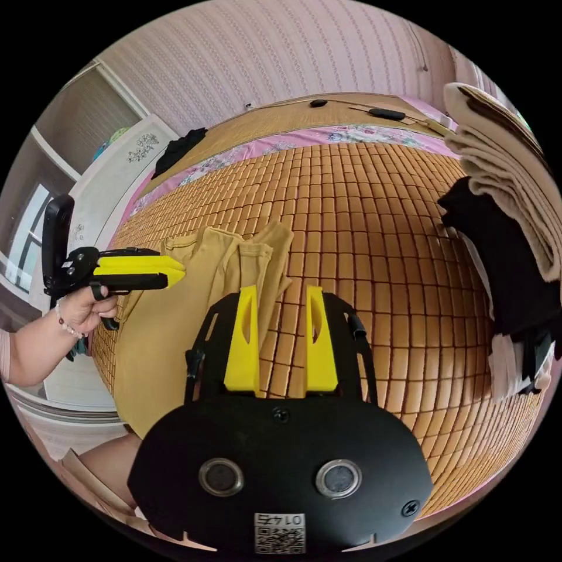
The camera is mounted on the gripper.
Prompt: What's the z-distance of the point at [266, 226] from the camera?
A. 0.264 m
B. 0.165 m
Response: A

Prompt: Distance between the point at [228, 180] and the point at [339, 219] please
A. 0.322 m
B. 0.190 m
Response: A

Prompt: what is distance of the point at [228, 180] to the camera
A. 0.366 m
B. 0.610 m
Response: A

